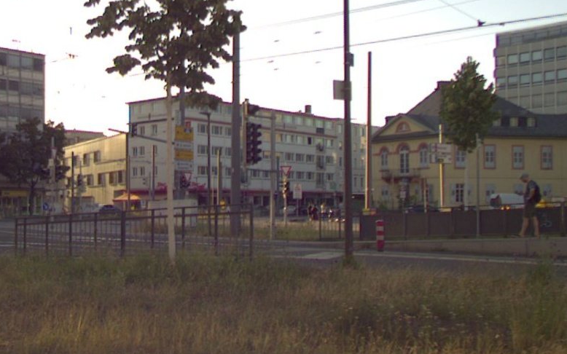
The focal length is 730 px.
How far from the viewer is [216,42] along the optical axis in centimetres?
1131

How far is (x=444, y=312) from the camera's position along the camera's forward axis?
7.96m

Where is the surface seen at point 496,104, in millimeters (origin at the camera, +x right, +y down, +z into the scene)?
(6389, -2192, 24508)

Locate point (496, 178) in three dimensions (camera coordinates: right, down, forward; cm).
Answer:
(2236, 21, 8568)

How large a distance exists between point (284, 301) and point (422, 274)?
2.29m

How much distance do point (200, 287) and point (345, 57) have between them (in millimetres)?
4204

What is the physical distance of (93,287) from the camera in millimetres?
9603

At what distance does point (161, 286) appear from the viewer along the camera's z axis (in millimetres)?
9718

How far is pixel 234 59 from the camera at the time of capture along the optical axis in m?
11.3

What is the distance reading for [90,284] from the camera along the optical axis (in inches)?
394

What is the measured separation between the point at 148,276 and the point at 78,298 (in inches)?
60.8

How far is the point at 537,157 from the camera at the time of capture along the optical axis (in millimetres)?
87638

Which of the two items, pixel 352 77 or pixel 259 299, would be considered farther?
pixel 352 77

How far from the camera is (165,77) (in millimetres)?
11145

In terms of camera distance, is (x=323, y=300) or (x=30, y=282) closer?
(x=323, y=300)

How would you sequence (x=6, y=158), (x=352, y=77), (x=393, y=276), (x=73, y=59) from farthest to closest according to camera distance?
(x=6, y=158), (x=73, y=59), (x=352, y=77), (x=393, y=276)

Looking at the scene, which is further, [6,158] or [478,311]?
[6,158]

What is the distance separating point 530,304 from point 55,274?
6825mm

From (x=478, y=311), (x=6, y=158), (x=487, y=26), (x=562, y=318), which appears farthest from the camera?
(x=6, y=158)

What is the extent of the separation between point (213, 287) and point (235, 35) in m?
4.06

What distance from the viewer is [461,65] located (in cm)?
2423

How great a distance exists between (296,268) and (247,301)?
6.67 ft

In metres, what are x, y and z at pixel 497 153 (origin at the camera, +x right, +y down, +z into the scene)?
(22.44, -2.47, 85.78)
